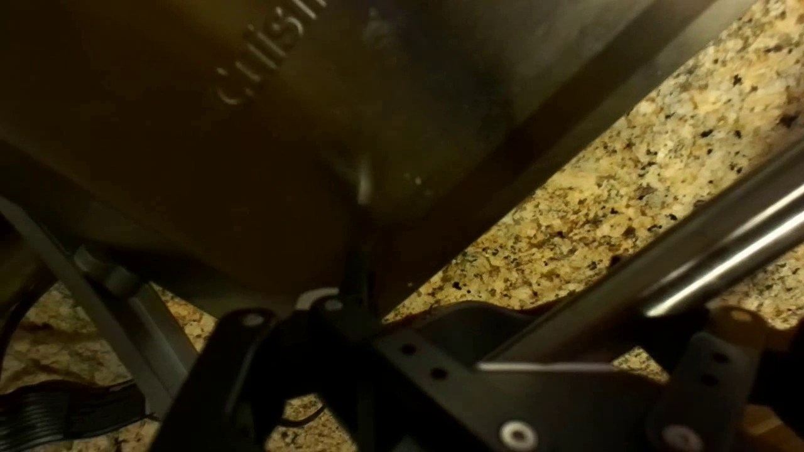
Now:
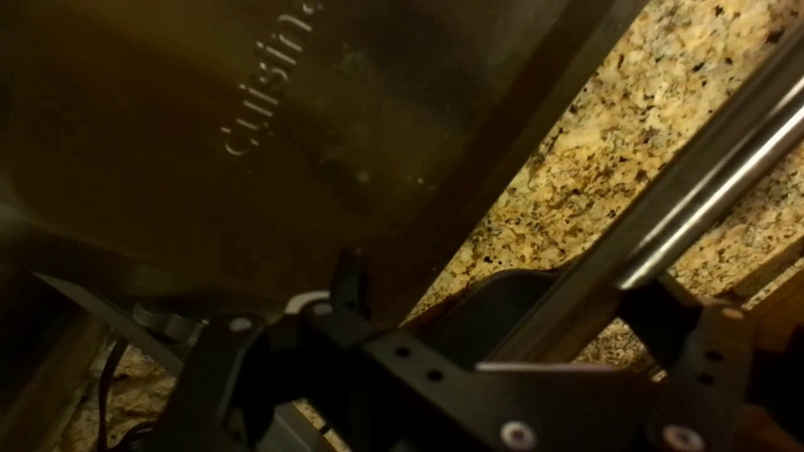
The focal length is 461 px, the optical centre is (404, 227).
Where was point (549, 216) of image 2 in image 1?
[528, 253]
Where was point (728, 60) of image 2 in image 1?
[738, 133]
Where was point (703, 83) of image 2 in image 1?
[709, 151]
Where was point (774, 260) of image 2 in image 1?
hidden
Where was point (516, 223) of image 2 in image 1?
[493, 254]
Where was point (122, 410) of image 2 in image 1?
[37, 362]
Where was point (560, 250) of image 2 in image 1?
[533, 292]
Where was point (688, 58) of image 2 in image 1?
[698, 121]
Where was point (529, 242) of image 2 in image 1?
[503, 277]
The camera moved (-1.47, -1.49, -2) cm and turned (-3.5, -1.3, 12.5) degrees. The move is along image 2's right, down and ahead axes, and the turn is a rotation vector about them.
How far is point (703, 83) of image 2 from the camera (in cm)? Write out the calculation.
Same point in image 1: (709, 151)
Lens distortion: small
Corrected for the turn = (709, 151) rotated by (3.5, 1.3, -12.5) degrees = (702, 53)
Disparity in y = 53 - 83 = -30 px
Pixels from centre = 53 - 227 = -174 px
Depth = (focal length × move down - pixels from centre × move ahead) / disparity = (461 × (-1.49) - (-174) × (-2)) / (-30) = (-686.89 - 348) / (-30) = -1034.89 / (-30) = 34.5 cm
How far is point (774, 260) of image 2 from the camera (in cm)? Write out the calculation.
Same point in image 1: hidden, so can't triangulate
Estimated depth ≈ 46.8 cm
